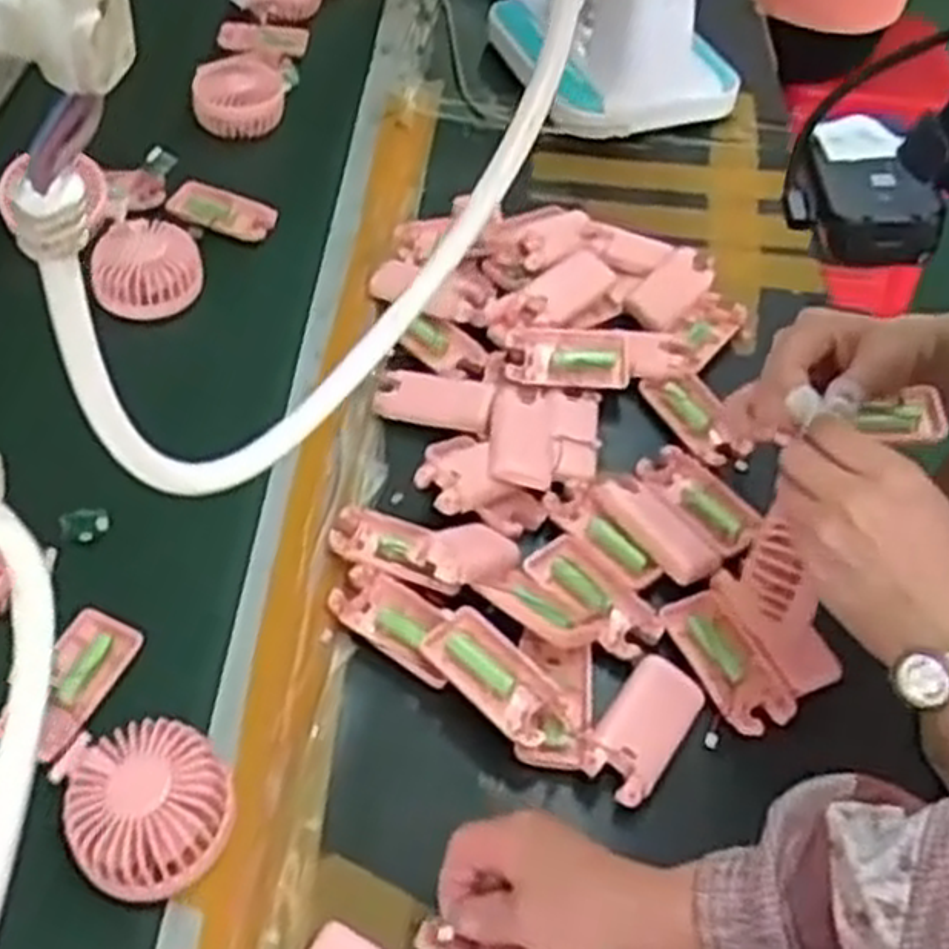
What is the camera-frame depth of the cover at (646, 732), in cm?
69.1
